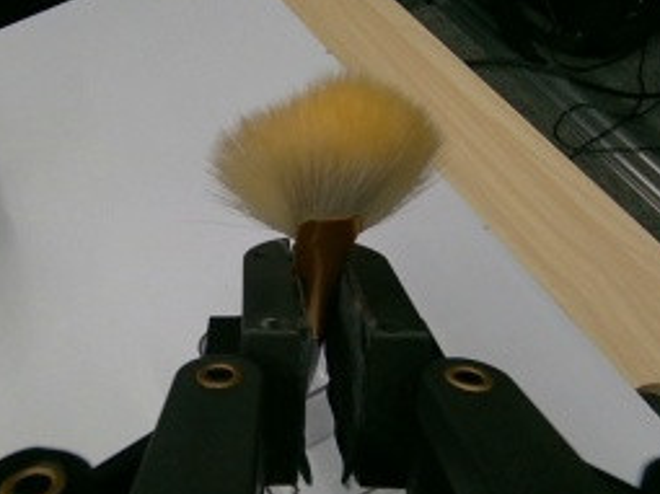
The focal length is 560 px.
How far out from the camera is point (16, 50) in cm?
47.5

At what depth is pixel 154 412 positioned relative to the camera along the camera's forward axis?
0.320m

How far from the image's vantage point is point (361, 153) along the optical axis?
0.295 feet

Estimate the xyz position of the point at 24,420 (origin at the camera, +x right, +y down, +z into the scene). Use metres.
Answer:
(-0.183, 0.105, 0.316)

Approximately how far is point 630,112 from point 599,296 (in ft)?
3.941

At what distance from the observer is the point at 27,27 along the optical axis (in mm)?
490

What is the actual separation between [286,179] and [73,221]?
0.348 m

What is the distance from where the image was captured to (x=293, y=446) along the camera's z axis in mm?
80

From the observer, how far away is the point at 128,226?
38.5 cm

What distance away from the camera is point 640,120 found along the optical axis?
140.2 cm

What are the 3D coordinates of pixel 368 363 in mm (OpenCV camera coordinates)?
(5, 16, 78)

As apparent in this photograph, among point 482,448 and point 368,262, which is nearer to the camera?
point 482,448

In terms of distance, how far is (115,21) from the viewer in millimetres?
491

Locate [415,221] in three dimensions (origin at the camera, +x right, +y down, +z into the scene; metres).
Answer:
(0.056, -0.017, 0.389)

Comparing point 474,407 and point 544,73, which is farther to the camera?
point 544,73

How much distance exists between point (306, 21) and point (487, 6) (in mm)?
1138

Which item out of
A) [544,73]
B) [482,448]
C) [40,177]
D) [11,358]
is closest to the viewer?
[482,448]

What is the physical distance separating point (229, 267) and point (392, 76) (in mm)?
230

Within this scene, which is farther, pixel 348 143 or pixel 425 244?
pixel 425 244

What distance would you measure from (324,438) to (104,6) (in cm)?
43.6

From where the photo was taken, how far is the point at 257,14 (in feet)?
1.618

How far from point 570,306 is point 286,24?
31.8 centimetres

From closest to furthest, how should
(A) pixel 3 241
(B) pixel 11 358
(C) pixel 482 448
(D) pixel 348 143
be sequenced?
(C) pixel 482 448, (D) pixel 348 143, (B) pixel 11 358, (A) pixel 3 241
